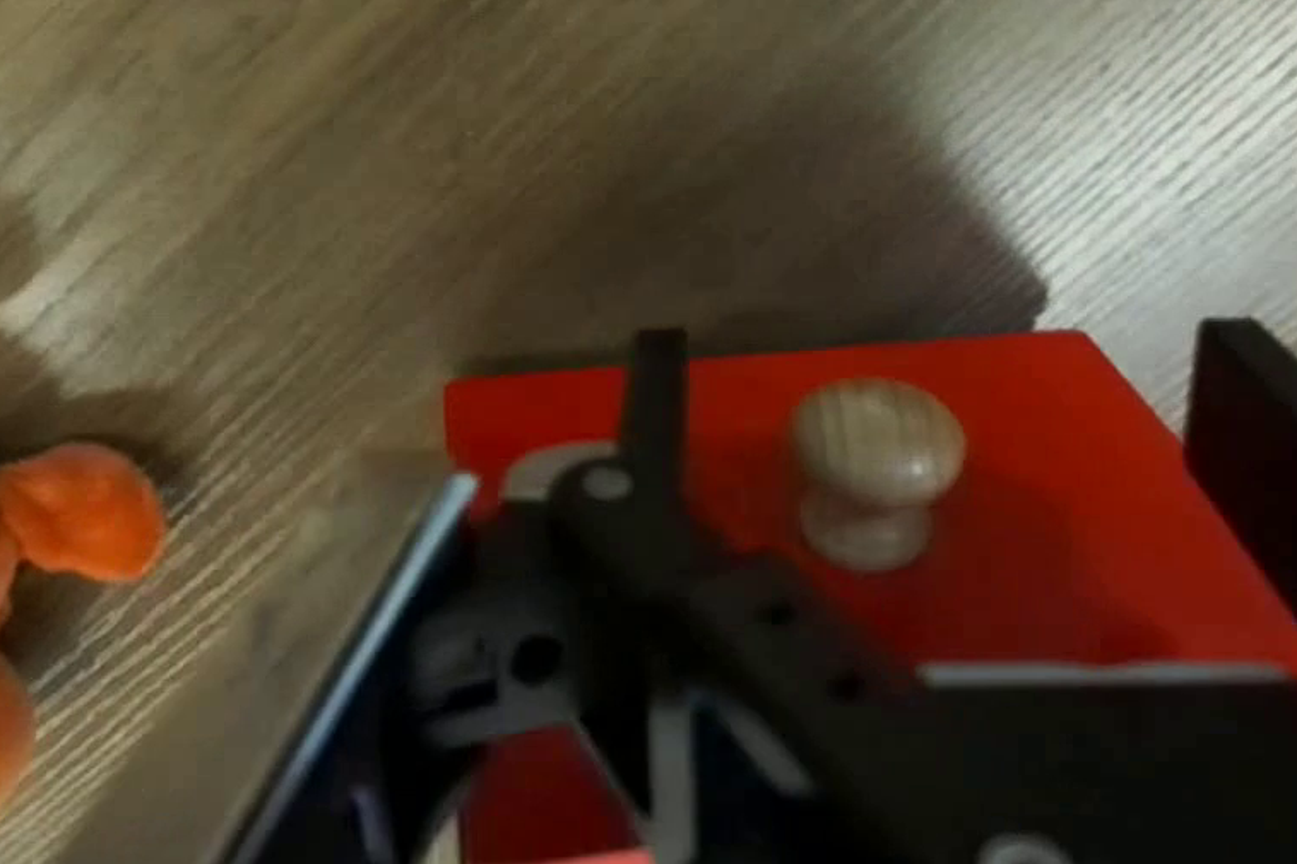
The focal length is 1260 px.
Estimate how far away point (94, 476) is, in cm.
19.4
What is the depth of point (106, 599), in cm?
22.4
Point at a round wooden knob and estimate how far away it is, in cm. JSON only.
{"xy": [876, 437], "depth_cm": 17.2}
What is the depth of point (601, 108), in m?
0.191
